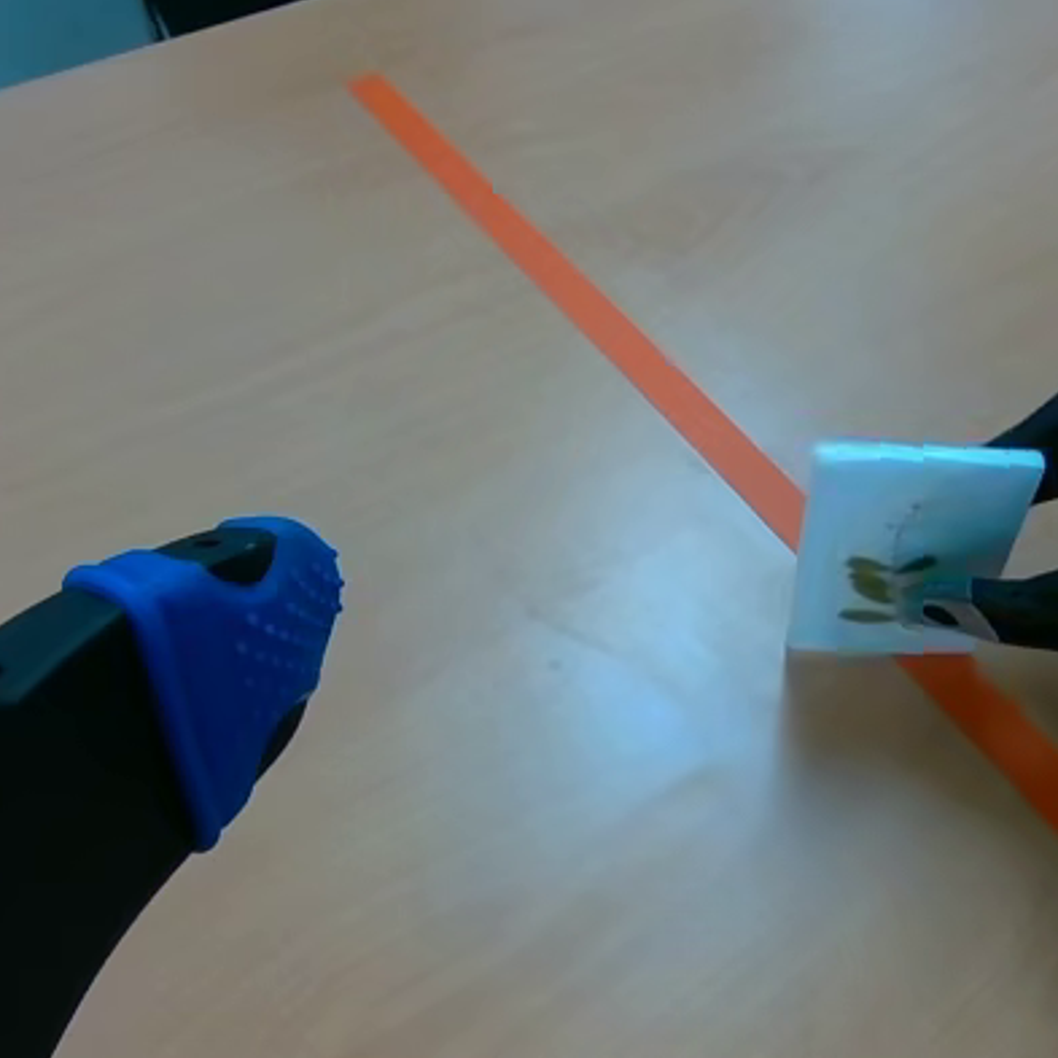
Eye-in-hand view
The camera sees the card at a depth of 298 mm.
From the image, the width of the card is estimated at 60 mm.
